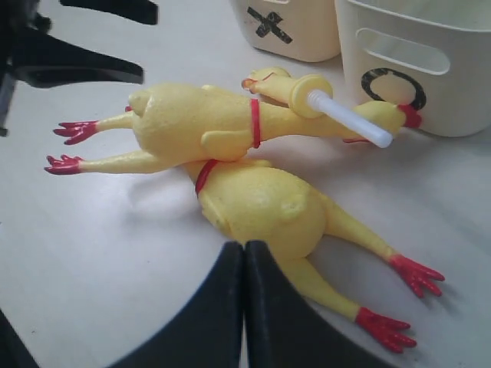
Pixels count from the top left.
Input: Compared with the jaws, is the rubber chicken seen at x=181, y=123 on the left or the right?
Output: The rubber chicken seen at x=181, y=123? left.
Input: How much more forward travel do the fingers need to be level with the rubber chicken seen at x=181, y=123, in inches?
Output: That'd be 9.0 inches.
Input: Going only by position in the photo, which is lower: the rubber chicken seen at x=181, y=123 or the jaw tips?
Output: In the photo, the jaw tips appear lower than the rubber chicken seen at x=181, y=123.
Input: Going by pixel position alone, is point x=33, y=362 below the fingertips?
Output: Yes.
